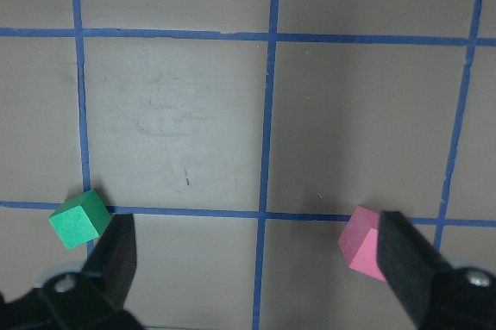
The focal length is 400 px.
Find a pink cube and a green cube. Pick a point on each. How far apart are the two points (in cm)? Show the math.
Pink cube: pixel (359, 237), depth ≈ 49.7 cm
Green cube: pixel (80, 220), depth ≈ 50.7 cm
Difference across the image ≈ 34.8 cm
Depth difference = 50.7 - 49.7 = 1.0 cm
Total distance = sqrt(difference across the image^2 + depth difference^2) = sqrt(34.8^2 + 1.0^2) = 34.8 cm
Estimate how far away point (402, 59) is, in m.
0.49
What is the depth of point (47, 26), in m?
0.50
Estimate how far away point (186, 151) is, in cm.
53.1
